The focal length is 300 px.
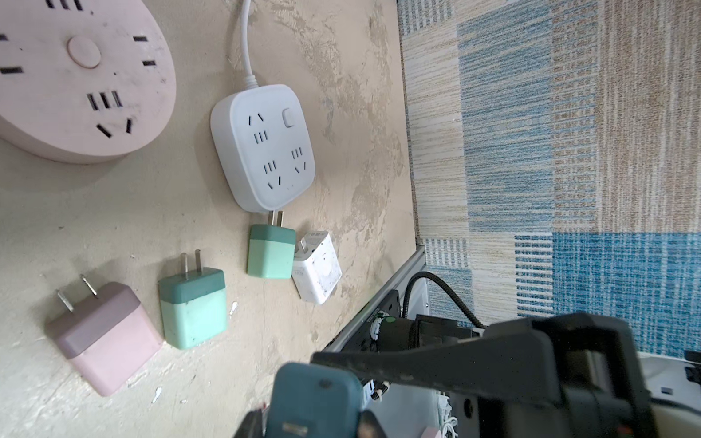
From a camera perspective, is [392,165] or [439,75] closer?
[392,165]

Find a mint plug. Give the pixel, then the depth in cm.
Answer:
(192,306), 19.1 cm

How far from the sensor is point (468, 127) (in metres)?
0.660

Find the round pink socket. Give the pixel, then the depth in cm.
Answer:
(49, 58), 12.7 cm

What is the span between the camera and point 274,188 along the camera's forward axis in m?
0.260

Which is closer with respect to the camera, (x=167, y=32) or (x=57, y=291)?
(x=57, y=291)

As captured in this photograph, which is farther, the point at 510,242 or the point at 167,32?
the point at 510,242

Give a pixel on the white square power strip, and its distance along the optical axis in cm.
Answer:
(264,146), 24.9 cm

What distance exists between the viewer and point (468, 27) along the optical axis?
0.624m

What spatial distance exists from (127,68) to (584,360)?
24.6 cm

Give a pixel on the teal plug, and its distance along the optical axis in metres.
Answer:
(308, 409), 0.085 metres

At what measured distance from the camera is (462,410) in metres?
0.144

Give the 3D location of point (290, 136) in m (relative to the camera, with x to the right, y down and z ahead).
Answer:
(-0.059, -0.074, 0.281)

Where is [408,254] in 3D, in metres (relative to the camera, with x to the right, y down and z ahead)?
(0.118, 0.071, 0.660)

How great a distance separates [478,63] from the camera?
2.066 feet

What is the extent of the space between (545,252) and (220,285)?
2.116 feet

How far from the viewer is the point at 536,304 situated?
67.4 cm

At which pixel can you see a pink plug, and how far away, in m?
(104, 333), 0.145 m

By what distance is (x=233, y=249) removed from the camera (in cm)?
25.5

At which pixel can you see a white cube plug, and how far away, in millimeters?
(317, 266), 313 millimeters

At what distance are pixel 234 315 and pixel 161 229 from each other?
97mm

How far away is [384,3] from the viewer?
1.894 ft

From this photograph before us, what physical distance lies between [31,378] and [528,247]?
740mm
